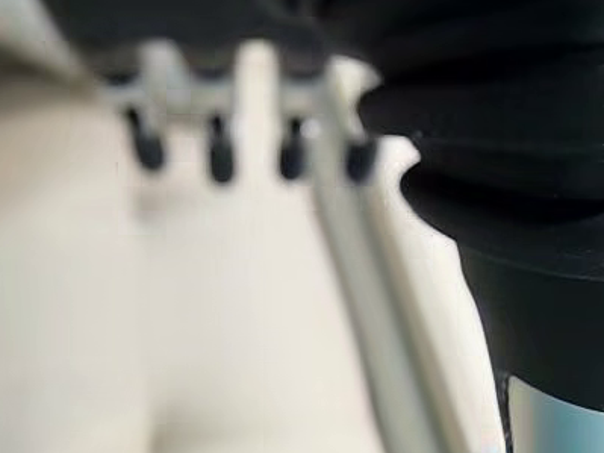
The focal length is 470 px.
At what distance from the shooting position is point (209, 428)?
45.0 centimetres

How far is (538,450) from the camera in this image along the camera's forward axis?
0.096 meters

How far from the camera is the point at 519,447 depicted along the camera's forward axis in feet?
0.329

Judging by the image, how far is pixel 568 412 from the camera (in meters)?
0.088

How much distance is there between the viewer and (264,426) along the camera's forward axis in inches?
18.15

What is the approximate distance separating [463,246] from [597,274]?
0.022 meters

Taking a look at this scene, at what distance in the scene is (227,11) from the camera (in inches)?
3.25

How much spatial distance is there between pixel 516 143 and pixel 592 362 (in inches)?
1.70

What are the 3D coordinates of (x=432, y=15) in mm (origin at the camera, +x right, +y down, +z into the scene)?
(16, -26, 63)

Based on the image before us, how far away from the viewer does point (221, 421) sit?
456 millimetres

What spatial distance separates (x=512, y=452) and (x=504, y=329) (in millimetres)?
34

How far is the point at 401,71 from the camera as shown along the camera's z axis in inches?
2.85

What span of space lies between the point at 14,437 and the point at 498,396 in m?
0.470

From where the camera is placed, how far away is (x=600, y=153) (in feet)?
0.200

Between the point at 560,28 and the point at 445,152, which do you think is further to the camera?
the point at 445,152

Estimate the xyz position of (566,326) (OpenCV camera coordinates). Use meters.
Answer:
(0.044, 0.017, 0.081)

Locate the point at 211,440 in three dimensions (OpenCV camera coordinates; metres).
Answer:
(-0.089, 0.209, 0.444)

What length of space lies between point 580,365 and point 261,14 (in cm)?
8.1

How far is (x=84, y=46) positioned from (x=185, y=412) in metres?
0.434
